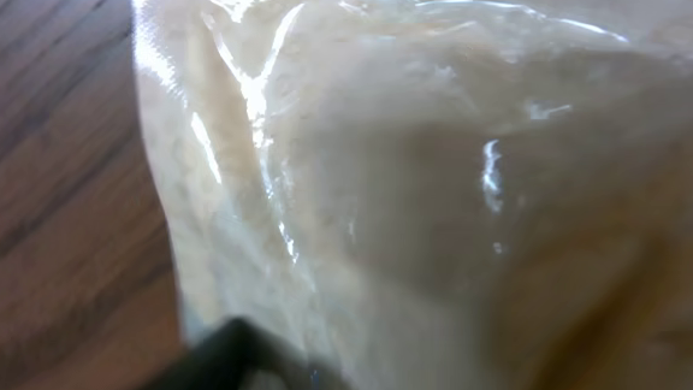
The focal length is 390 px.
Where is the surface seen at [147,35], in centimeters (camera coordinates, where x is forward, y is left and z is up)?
(7.9, 3.9, 3.1)

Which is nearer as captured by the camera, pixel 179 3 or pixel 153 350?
pixel 179 3

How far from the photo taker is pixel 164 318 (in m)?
0.097

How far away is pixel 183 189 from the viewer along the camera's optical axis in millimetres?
86

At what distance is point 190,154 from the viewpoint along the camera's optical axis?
0.084 m

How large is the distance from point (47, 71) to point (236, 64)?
0.121ft

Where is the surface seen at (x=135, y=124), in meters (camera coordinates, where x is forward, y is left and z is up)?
(0.083, 0.044, 0.015)

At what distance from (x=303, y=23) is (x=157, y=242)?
59 mm

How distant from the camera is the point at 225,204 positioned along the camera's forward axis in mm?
86

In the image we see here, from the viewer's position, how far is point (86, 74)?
0.080m

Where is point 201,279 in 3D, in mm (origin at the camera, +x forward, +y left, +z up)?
(91, 34, -20)

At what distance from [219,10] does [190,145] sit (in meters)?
0.028

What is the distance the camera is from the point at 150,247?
0.091m

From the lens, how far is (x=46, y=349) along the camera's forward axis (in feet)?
0.320

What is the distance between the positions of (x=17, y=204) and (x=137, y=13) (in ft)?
0.161

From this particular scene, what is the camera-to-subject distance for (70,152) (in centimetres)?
8.4

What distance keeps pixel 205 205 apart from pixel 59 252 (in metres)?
0.036

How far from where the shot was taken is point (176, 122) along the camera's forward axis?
0.270 feet

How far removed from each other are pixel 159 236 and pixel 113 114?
0.028 metres
